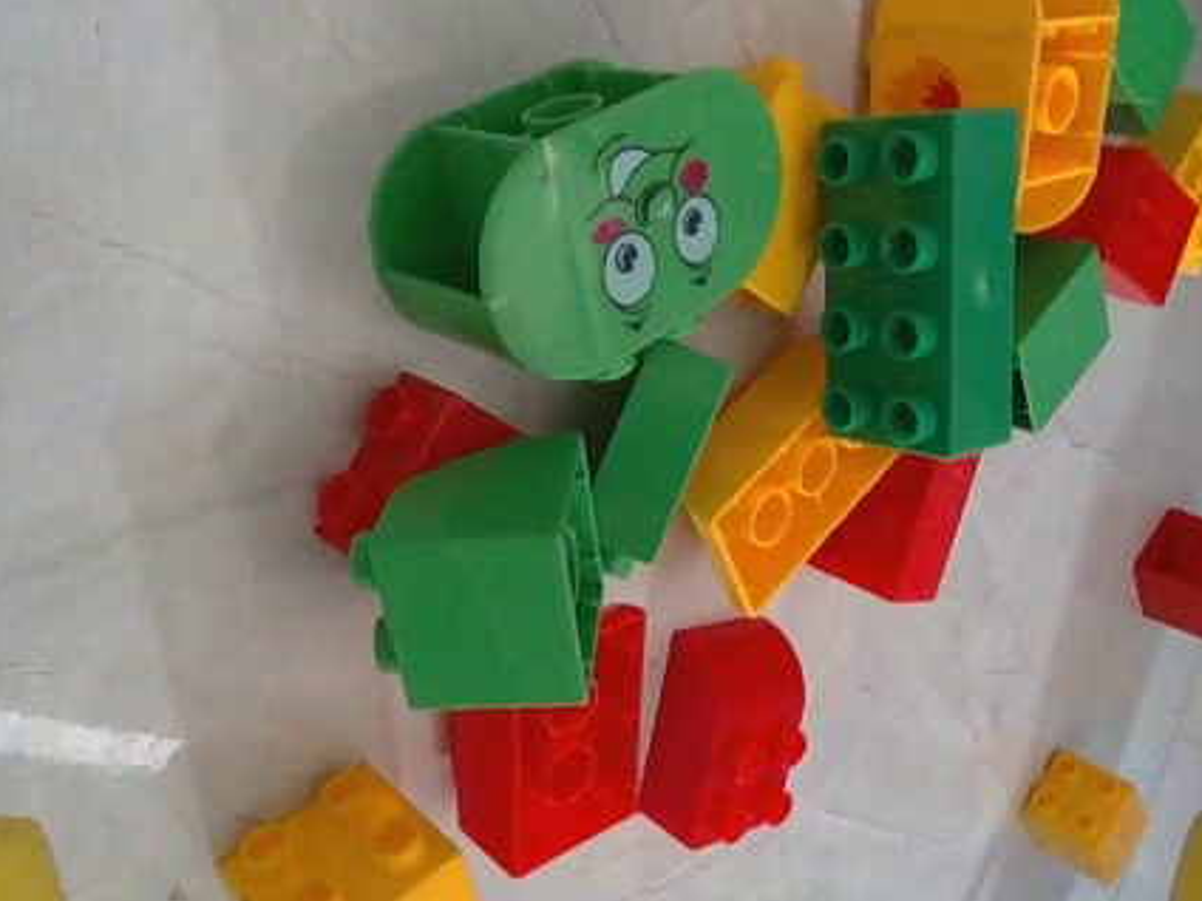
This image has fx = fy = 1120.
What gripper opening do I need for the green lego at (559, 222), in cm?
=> My estimate is 6.6 cm.
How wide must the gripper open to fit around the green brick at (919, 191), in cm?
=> Probably around 3.5 cm.
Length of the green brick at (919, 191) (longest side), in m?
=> Probably 0.061 m.
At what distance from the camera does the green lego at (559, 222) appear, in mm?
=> 160 mm, roughly.
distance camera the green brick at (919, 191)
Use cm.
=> Its depth is about 20.0 cm.
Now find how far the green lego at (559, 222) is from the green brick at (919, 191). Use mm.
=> approx 76 mm
